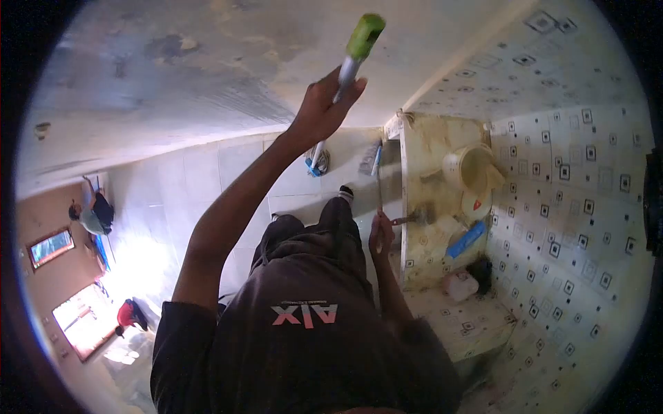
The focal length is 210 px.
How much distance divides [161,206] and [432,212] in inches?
103.05

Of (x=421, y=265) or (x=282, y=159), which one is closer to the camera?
(x=282, y=159)

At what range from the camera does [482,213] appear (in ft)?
2.759

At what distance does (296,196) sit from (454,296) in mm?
1197

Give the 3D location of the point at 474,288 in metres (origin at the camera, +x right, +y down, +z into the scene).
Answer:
(0.601, 0.380, 0.743)

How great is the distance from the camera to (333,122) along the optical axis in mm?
271

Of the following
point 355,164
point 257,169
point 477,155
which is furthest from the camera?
point 355,164

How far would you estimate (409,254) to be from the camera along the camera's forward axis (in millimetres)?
924

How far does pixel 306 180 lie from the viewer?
1.457 meters

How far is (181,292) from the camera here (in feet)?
0.792

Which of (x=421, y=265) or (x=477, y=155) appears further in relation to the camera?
(x=421, y=265)

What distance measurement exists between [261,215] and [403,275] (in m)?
1.092

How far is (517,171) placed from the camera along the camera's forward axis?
61.4cm

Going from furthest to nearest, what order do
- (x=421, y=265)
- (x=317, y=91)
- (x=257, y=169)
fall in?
(x=421, y=265) → (x=257, y=169) → (x=317, y=91)

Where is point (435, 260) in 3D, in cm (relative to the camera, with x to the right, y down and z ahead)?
(46.1, 27.4, 91.7)

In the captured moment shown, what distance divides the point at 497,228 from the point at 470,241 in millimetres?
152

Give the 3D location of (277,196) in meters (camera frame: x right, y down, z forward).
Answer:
(-0.446, -0.048, 1.484)

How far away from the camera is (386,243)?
57.4 centimetres

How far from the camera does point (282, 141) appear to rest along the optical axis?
0.923ft

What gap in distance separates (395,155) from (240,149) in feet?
3.848

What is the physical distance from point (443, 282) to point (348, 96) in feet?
3.251

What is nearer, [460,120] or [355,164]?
[460,120]

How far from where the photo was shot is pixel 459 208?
855 millimetres
